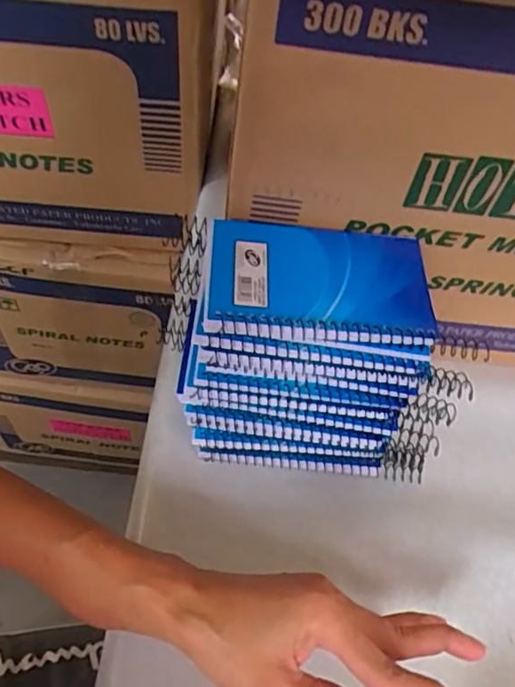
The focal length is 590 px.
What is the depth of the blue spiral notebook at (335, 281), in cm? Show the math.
Endpoints: (203, 277), (432, 302)
Real span ≈ 13.6 cm
Apparent span = √((432 − 203)² + (302 − 277)²) = 230 px
Distance from the camera = focal length × real span / apparent span = 590 × 13.6 / 230 = 34.9 cm
